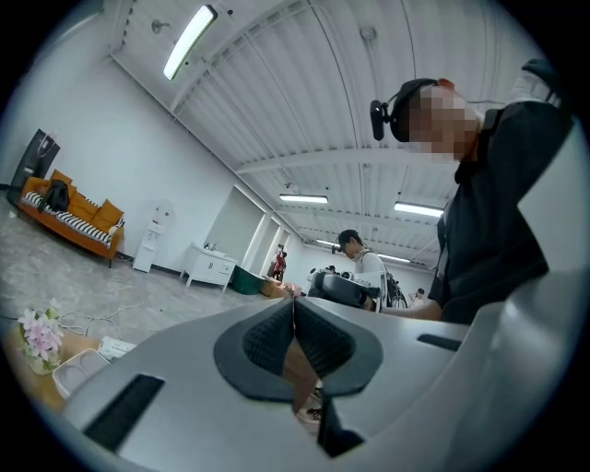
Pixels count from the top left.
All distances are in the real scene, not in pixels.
Report the point-to-point distance between point x=264, y=228 and point x=368, y=177. Roughly is fine.
about 3.4 meters

How far away from the viewer does point x=371, y=161 sit? Roughly is fine.
about 1.6 meters

From where the camera stands, is point x=264, y=228 or point x=192, y=213 closer?
point x=192, y=213

What's the range from the camera to point x=390, y=241? Roughly is fine.
about 3.9 meters

Looking at this photo, what's the depth of point x=280, y=181? Roughly is fine.
about 3.3 meters

What's the range from the camera to point x=200, y=189? Roughly is fine.
about 2.6 meters

Depth of point x=368, y=177 from the viewer? Roughly is fine.
about 2.2 meters

